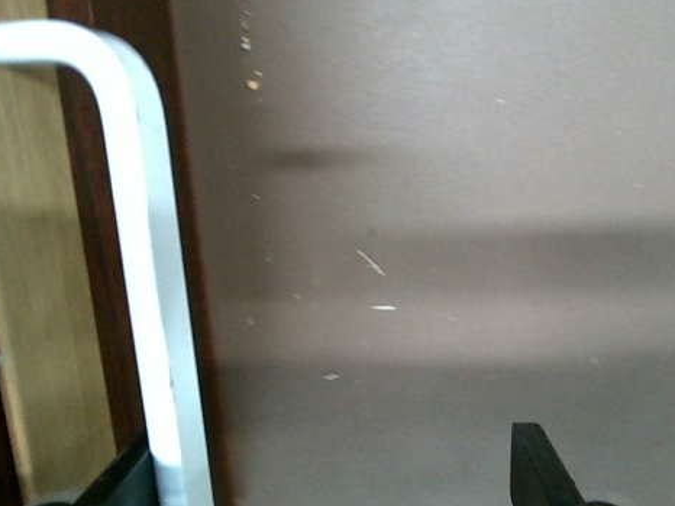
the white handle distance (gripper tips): 4.5 inches
